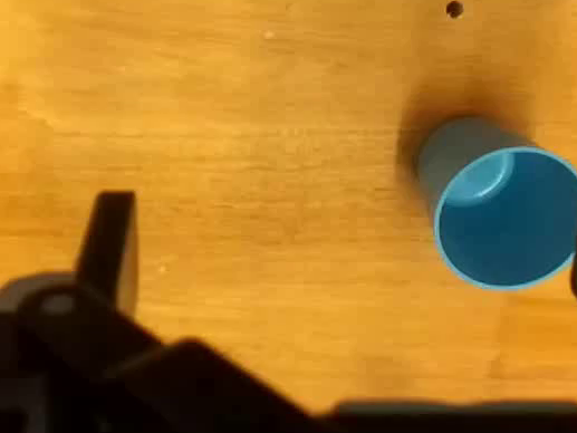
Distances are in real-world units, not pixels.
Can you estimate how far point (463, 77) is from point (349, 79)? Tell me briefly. 66 mm or so.
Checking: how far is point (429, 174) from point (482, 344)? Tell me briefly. Around 140 mm.
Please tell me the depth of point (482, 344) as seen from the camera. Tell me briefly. Somewhere near 547 mm.
